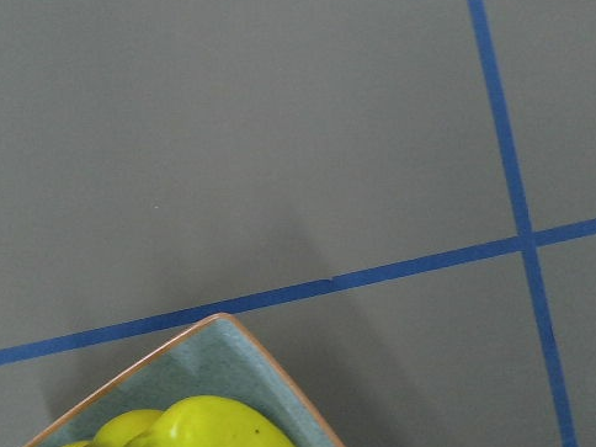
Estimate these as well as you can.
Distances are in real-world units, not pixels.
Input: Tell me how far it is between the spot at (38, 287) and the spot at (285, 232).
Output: around 6.7 inches
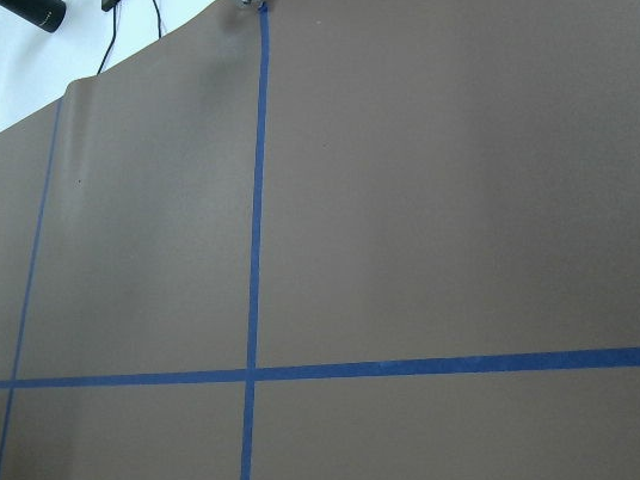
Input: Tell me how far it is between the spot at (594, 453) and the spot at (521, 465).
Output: around 1.6 inches
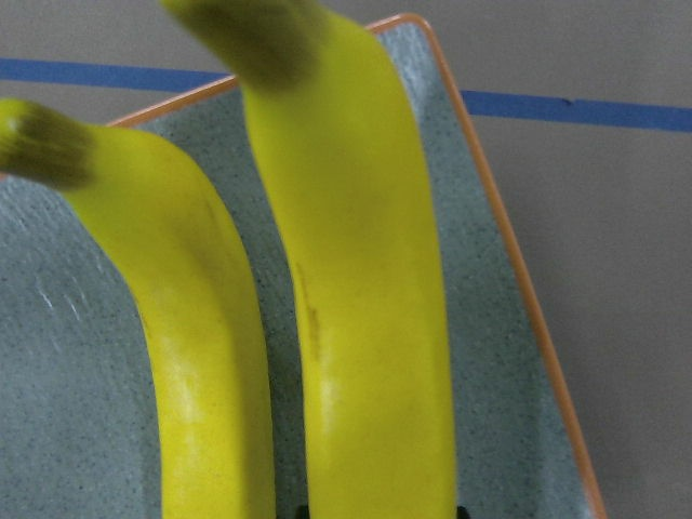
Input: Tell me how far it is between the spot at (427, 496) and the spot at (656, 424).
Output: around 5.6 inches
